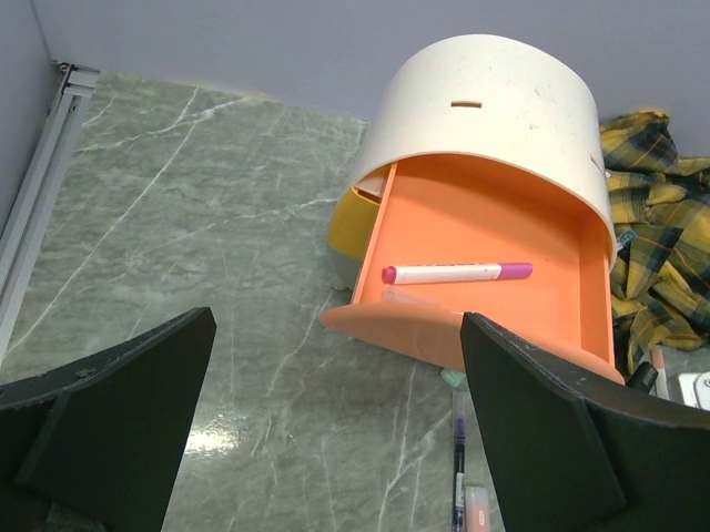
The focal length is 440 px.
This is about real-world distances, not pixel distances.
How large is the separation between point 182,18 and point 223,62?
0.067 metres

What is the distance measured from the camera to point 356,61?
56.0 centimetres

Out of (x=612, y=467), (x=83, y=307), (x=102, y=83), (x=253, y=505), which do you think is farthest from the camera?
(x=102, y=83)

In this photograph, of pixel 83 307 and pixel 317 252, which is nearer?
pixel 83 307

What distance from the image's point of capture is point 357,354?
0.463 meters

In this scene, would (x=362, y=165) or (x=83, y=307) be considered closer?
(x=362, y=165)

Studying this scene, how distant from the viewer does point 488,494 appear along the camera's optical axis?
43.4cm

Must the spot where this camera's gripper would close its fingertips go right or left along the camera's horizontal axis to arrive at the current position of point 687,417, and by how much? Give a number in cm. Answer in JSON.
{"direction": "right", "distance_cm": 5.6}

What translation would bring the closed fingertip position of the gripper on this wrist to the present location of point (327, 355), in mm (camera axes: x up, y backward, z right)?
(-72, -304, -21)

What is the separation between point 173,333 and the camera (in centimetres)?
11.8

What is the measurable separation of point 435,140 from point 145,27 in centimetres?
41.7

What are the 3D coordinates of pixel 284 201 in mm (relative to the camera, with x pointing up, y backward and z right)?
(82, -526, -83)

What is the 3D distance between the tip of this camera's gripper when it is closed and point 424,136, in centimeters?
20.3

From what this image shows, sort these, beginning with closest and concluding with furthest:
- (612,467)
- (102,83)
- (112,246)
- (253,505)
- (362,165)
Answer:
(612,467)
(362,165)
(253,505)
(112,246)
(102,83)

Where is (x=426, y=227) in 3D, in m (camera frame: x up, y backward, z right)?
(0.032, -0.335, 0.056)

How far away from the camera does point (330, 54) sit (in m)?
0.551

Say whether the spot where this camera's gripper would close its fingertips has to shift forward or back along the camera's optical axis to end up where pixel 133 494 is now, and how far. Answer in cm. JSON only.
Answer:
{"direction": "back", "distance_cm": 5.2}

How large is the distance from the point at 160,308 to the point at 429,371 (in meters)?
0.289

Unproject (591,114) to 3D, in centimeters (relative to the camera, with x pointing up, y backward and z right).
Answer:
(13.4, -37.4, 20.7)

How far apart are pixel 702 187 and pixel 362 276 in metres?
0.673

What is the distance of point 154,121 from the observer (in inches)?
20.64

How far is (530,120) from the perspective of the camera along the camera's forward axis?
317mm

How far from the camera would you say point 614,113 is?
65.7 centimetres

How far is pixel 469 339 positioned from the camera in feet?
0.459

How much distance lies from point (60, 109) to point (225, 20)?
8.92 inches

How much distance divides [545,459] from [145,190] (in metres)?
0.492

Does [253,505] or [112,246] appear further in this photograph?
[112,246]
